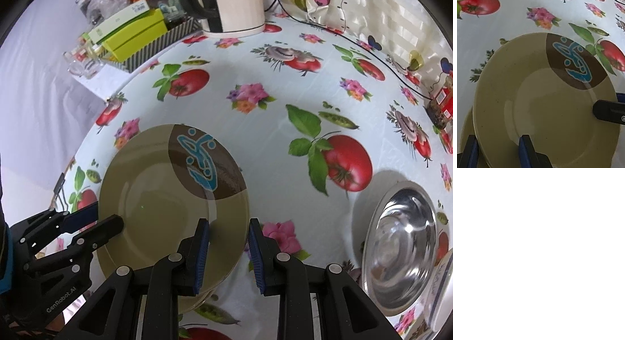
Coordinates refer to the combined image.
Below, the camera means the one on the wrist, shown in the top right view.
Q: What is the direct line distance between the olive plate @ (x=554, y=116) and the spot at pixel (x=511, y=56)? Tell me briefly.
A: Straight line: 2.5 inches.
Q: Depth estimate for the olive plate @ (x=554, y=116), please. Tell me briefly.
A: Around 5.9 inches.
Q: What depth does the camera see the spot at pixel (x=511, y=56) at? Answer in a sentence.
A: I'd say 5.6 inches.
